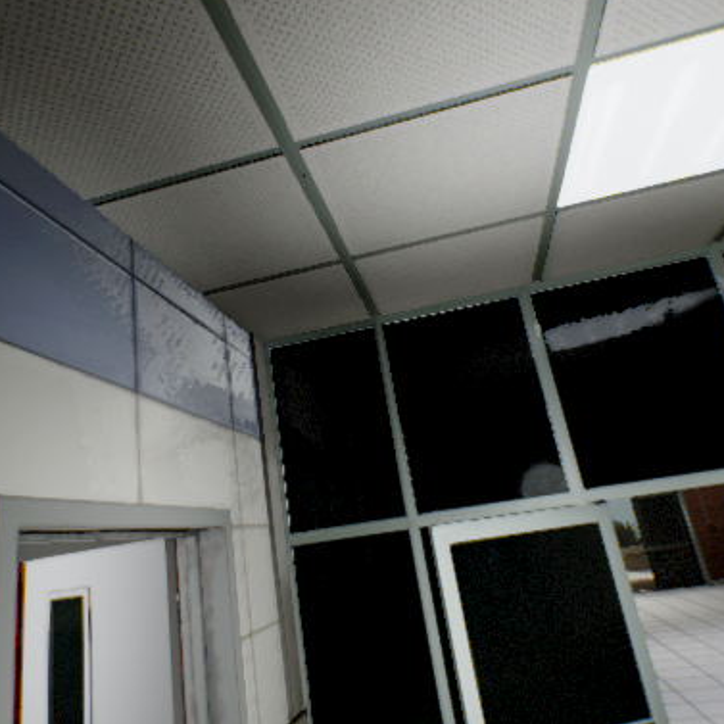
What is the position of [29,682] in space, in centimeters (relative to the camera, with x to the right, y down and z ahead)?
(-165, 158, 302)

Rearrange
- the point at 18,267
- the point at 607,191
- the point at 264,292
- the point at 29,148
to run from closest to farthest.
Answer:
the point at 18,267
the point at 29,148
the point at 607,191
the point at 264,292

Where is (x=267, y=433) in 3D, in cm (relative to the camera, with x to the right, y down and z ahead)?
(-59, 43, 379)

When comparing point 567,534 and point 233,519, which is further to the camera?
point 567,534

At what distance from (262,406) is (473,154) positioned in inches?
81.0

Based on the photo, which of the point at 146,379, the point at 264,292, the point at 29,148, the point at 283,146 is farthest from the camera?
the point at 264,292

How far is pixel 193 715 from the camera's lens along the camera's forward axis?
2.69 metres

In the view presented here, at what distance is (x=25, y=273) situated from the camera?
5.89 feet

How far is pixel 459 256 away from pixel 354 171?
1.09m

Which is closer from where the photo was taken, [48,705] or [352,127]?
[352,127]

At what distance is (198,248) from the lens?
2.71 m

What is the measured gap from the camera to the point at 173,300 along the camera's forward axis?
2837 millimetres

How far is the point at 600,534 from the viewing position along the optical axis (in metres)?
3.46

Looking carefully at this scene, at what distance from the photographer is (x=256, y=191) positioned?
2349 millimetres

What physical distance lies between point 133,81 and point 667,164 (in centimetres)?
221

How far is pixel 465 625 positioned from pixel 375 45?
264 centimetres

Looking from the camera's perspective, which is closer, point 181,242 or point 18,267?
point 18,267

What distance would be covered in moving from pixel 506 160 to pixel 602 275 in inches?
63.2

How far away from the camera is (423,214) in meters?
2.76

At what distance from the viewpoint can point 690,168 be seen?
2.78 meters

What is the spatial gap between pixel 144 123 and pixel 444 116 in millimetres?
1011

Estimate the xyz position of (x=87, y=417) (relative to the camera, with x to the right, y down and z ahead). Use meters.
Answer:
(-0.92, 0.18, 1.99)

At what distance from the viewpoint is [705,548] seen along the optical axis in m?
15.1
